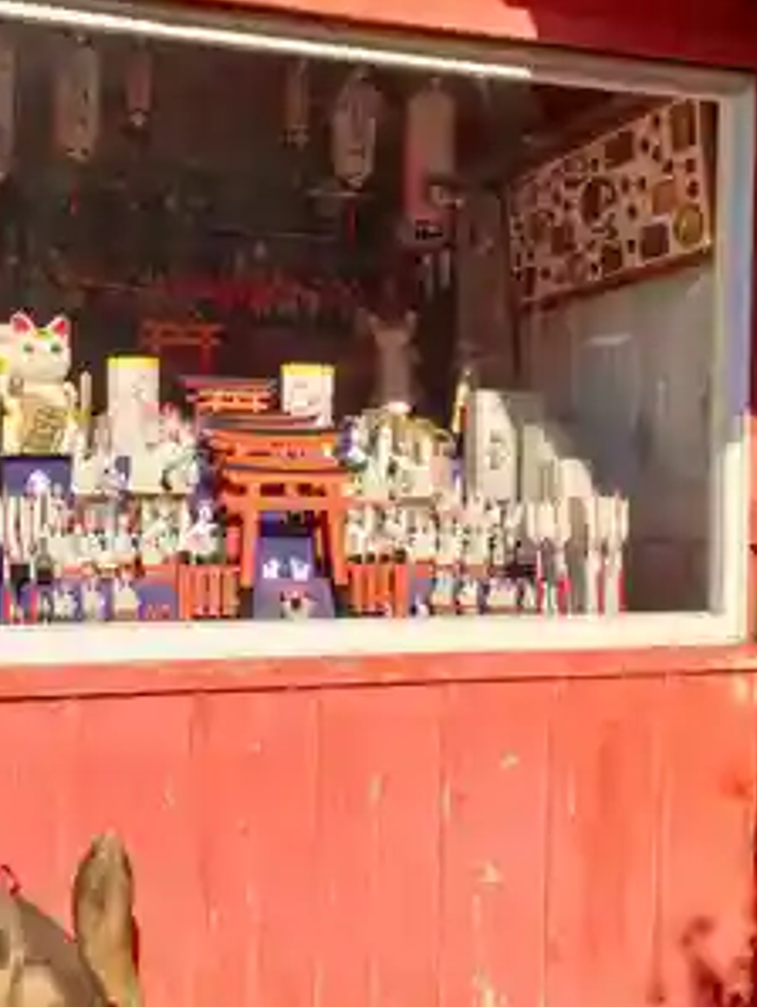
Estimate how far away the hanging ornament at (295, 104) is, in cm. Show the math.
Opposite edges: (297, 59), (297, 148)
Actual size ≈ 23.1 cm
Size in the image = 148 - 59 = 89 px
Focal length ≈ 1300 px
Depth = focal length × actual size / size in the image = 1300 × 23.1 / 89 = 337.4 cm
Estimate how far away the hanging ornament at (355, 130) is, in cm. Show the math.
Opposite edges: (361, 68), (348, 190)
Actual size ≈ 33.0 cm
Size in the image = √((361 - 348)² + (190 - 68)²) = 123 px
Depth = focal length × actual size / size in the image = 1300 × 33.0 / 123 = 348.8 cm
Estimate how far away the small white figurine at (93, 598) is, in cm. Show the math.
Opposite edges: (95, 574), (95, 622)
Actual size ≈ 11.3 cm
Size in the image = 622 - 574 = 48 px
Depth = focal length × actual size / size in the image = 1300 × 11.3 / 48 = 306.0 cm
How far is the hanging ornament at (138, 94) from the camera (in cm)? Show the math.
Opposite edges: (139, 45), (137, 132)
Actual size ≈ 21.1 cm
Size in the image = √((139 - 137)² + (132 - 45)²) = 87 px
Depth = focal length × actual size / size in the image = 1300 × 21.1 / 87 = 315.3 cm
